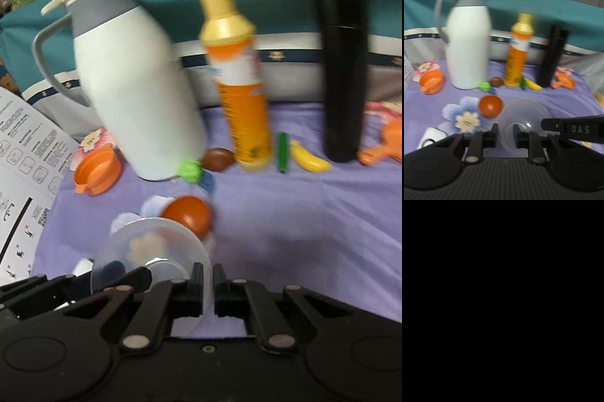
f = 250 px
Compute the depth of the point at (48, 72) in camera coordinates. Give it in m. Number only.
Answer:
0.227
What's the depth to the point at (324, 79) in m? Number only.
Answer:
0.248
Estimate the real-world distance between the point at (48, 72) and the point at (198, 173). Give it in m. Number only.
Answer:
0.250
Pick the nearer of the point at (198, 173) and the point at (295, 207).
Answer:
point at (295, 207)
